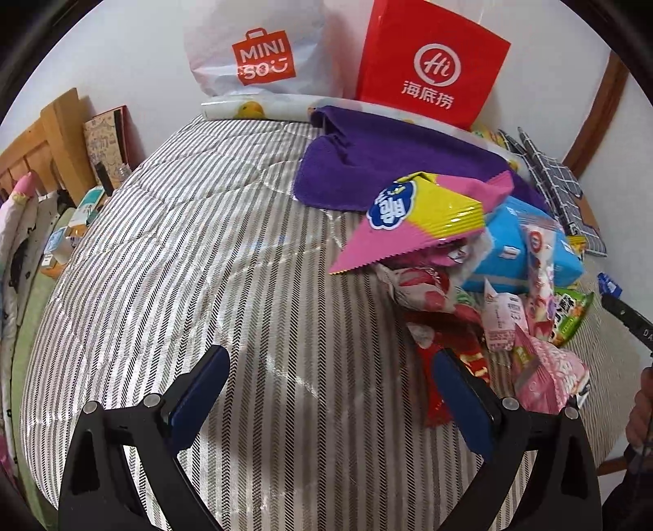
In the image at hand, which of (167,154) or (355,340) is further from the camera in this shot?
(167,154)

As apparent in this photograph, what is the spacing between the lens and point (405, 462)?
103mm

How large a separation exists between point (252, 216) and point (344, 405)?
0.156 metres

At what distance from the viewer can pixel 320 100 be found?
1.017 ft

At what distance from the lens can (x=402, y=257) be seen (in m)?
0.142

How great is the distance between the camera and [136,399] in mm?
95

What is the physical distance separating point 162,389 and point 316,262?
130mm

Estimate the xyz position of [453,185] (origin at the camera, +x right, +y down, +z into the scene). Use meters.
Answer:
(0.068, -0.052, 0.122)

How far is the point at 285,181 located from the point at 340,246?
98mm

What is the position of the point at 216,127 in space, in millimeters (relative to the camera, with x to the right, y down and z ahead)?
(-174, -229, 301)

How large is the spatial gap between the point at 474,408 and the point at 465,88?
491mm

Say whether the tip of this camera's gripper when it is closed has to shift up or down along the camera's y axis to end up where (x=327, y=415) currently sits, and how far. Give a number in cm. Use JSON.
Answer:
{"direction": "down", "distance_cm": 3.6}

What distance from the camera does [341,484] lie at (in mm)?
93

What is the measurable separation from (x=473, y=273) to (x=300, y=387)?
0.455 ft

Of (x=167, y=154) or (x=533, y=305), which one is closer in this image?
(x=533, y=305)

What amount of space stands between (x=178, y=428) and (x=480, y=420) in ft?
0.322

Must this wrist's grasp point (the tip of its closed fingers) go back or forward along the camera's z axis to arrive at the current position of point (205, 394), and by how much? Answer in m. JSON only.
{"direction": "back", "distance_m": 0.049}

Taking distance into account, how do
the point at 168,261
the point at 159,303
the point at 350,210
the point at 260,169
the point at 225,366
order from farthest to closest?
the point at 260,169 → the point at 350,210 → the point at 168,261 → the point at 159,303 → the point at 225,366

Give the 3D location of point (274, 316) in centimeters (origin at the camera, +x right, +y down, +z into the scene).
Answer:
(-3.4, 2.2, 14.4)

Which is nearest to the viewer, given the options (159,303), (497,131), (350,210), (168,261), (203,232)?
(159,303)

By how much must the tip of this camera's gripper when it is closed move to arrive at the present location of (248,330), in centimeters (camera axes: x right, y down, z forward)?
(-4.7, -0.5, 0.5)

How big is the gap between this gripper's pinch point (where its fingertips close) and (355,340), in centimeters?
1.9

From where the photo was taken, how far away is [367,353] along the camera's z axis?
0.139 meters

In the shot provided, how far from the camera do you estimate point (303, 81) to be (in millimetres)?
300

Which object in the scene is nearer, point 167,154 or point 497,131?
point 167,154

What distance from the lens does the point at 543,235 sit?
115mm

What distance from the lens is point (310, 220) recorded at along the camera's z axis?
0.202 metres
